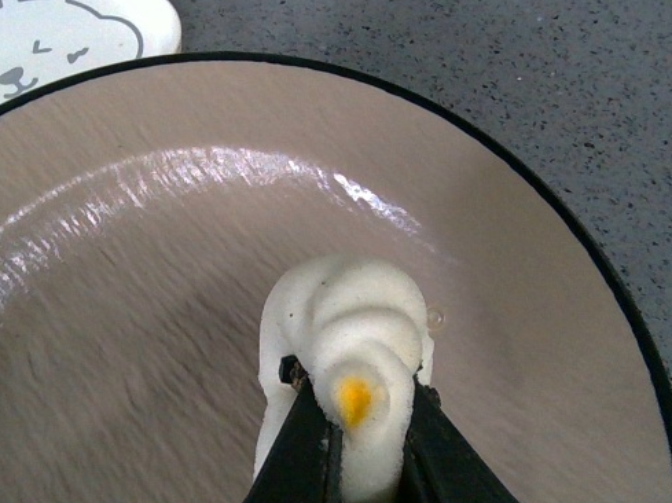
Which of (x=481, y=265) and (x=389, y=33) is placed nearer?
(x=481, y=265)

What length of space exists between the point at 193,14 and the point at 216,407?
0.621 feet

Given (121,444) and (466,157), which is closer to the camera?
(121,444)

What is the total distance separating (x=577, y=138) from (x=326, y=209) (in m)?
0.118

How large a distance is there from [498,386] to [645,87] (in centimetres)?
16.7

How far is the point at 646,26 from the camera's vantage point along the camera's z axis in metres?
0.257

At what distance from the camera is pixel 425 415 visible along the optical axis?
7.8 cm

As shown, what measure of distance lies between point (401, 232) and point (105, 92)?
3.93 inches

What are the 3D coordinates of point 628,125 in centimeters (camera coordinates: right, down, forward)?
(11.8, -5.1, 22.8)

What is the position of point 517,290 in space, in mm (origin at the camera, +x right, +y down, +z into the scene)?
(47, 10, 147)

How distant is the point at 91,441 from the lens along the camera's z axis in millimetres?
138

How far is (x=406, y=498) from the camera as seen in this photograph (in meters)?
0.077

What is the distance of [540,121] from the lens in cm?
22.8

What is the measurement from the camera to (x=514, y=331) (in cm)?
14.5

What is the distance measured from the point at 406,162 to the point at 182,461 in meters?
0.104

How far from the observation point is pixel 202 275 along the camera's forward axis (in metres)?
0.162

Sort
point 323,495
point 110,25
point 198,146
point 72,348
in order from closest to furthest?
point 323,495
point 72,348
point 198,146
point 110,25

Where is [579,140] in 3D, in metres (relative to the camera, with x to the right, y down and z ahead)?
(0.096, -0.044, 0.224)

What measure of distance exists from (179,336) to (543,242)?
10.3cm

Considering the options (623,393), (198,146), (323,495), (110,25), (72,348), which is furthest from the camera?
(110,25)

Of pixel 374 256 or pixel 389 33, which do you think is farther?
pixel 389 33

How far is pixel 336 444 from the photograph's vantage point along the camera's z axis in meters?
0.072

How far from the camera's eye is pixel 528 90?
0.236 metres
